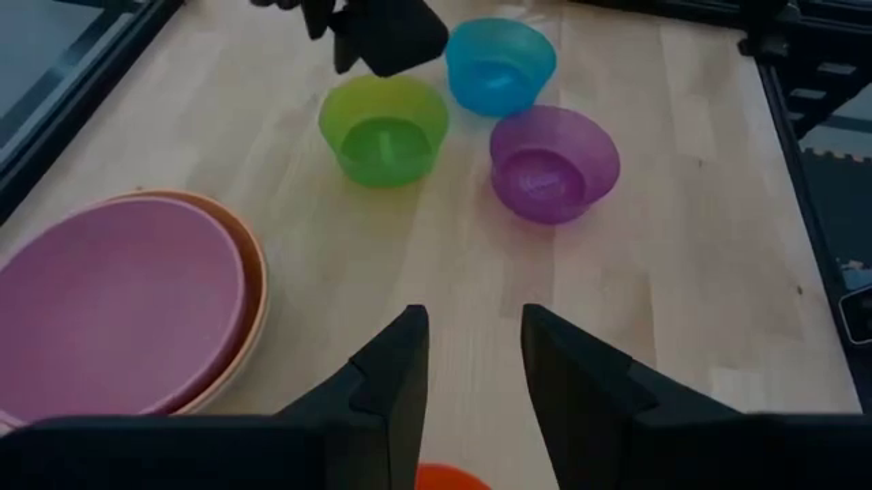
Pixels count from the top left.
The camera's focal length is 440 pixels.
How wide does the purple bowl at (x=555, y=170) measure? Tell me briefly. Around 0.115 meters across.
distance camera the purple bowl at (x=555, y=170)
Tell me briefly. It's 0.443 meters away.
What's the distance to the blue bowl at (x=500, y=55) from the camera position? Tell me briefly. I'd estimate 0.512 meters.
